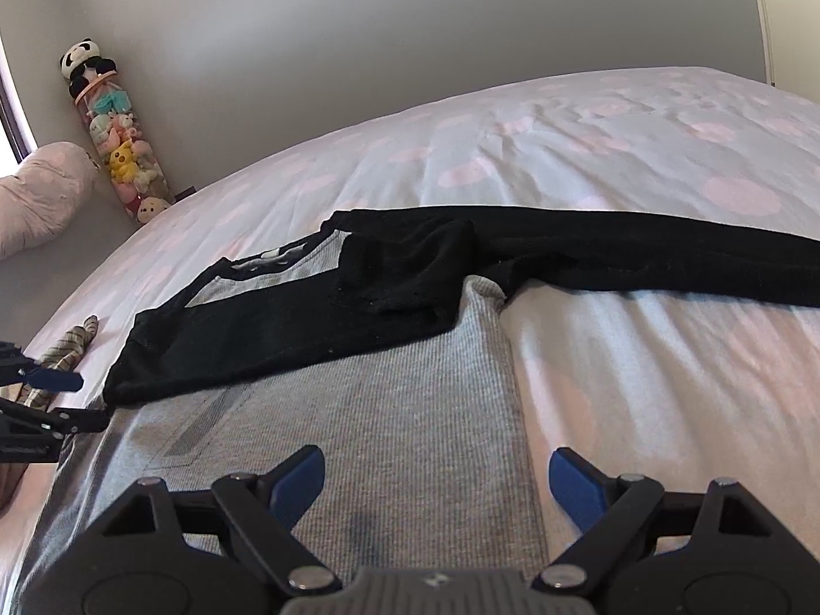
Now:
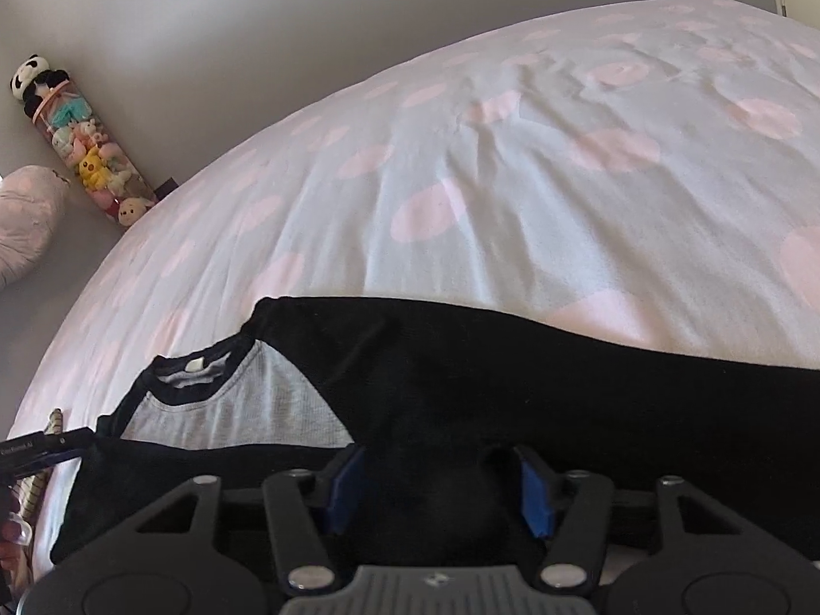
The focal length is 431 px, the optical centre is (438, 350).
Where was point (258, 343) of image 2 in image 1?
[337, 232]
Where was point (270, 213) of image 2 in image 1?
[328, 183]
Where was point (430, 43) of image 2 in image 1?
[451, 96]
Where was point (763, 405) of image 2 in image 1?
[687, 232]
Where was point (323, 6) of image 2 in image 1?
[362, 47]
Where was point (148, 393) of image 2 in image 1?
[217, 277]
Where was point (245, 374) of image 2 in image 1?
[322, 251]
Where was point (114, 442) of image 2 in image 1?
[175, 312]
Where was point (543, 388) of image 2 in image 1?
[550, 229]
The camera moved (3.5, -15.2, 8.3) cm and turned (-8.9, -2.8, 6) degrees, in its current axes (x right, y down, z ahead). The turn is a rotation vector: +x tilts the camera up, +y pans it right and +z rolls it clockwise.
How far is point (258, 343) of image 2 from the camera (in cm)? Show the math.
Match in image 1: (337, 232)
Lens distortion: too large to triangulate
Depth ≈ 28.2 cm
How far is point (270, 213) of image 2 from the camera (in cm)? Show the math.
Match in image 1: (328, 183)
Lens distortion: too large to triangulate
Depth ≈ 45.9 cm
